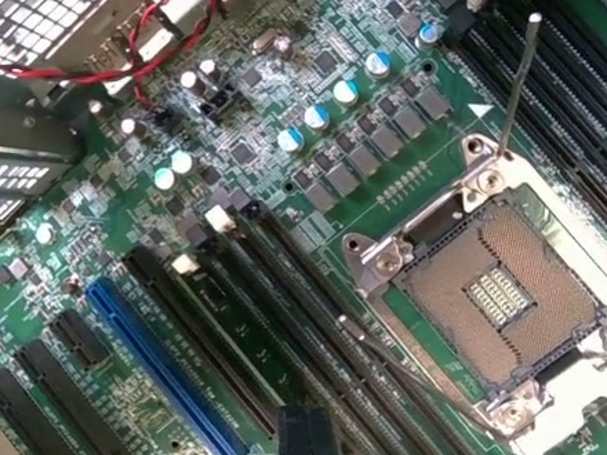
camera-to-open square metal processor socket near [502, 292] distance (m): 0.20
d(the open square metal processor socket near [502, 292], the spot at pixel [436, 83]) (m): 0.08
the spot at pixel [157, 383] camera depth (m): 0.21
